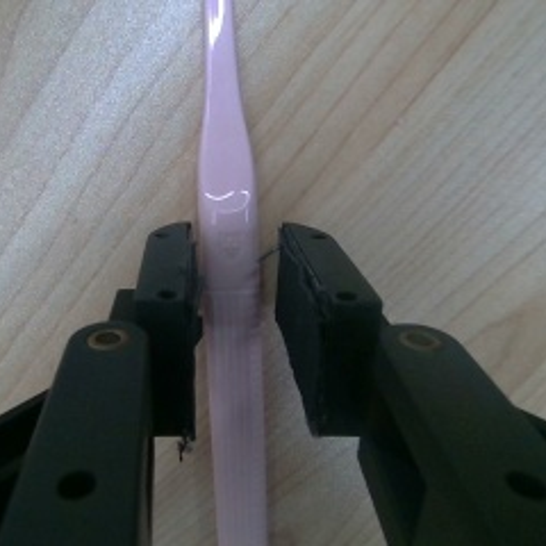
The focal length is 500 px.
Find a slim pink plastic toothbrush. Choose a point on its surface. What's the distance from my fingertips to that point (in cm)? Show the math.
Where the fingertips would meet: pixel (249, 282), depth ≈ 11.2 cm
Slim pink plastic toothbrush: pixel (228, 205), depth ≈ 9.4 cm
Ahead = object depth - fingertip depth = 9.4 - 11.2 = -1.8 cm
Right of the fingertips ≈ -0.5 cm
Down from the fingertips ≈ -1.5 cm
Total distance = √(ahead² + right² + down²) = √((-1.8)² + (-0.5)² + (-1.5)²) = 2.4 cm
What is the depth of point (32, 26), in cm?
10.2
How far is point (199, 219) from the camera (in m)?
0.097
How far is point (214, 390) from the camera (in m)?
0.102
